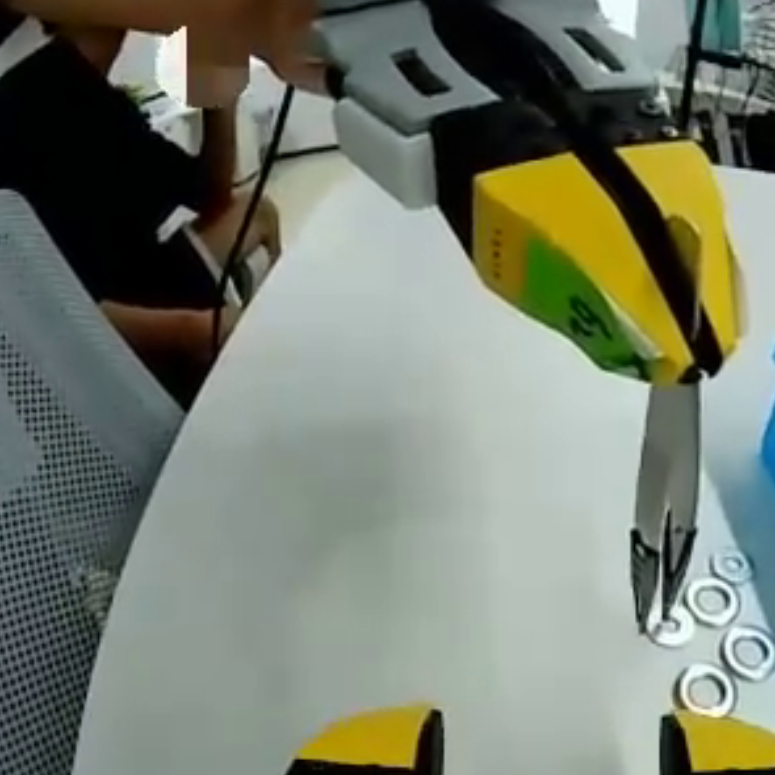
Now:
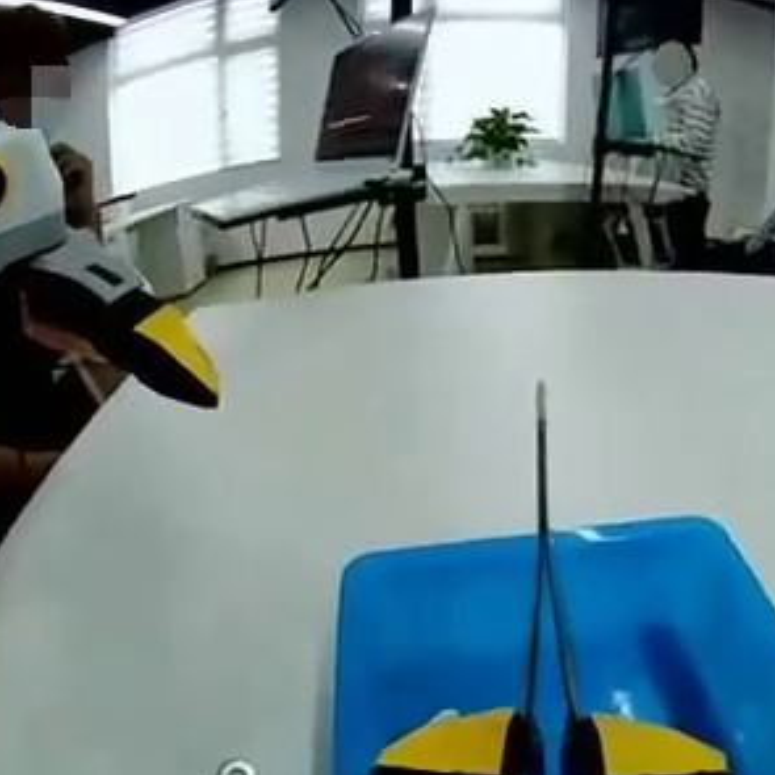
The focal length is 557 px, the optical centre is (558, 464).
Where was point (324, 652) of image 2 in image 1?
hidden
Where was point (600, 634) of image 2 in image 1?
out of view
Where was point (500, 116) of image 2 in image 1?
hidden
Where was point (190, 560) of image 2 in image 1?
[505, 366]
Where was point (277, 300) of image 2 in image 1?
hidden
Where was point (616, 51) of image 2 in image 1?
out of view
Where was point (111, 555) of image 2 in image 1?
[396, 364]
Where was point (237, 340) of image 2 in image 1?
hidden
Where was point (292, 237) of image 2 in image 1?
hidden
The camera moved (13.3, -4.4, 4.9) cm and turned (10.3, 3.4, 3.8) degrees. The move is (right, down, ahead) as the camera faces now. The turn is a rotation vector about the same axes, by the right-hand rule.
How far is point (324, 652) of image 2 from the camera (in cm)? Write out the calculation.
Match in image 1: hidden, so can't triangulate
Depth ≈ 19.1 cm
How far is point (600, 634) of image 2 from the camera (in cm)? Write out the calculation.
Match in image 1: out of view, so can't triangulate
Depth ≈ 19.7 cm
